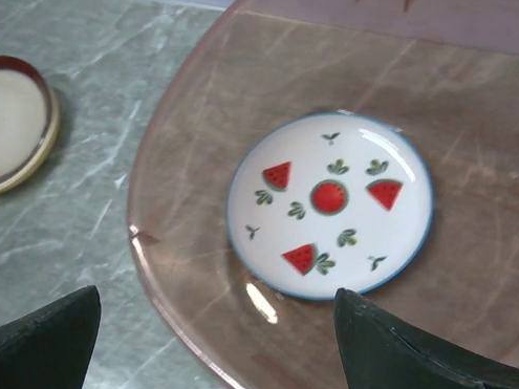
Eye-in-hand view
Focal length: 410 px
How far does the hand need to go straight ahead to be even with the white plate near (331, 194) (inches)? 9.4
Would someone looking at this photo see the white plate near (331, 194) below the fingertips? no
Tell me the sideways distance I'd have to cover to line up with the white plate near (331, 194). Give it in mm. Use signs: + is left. -111
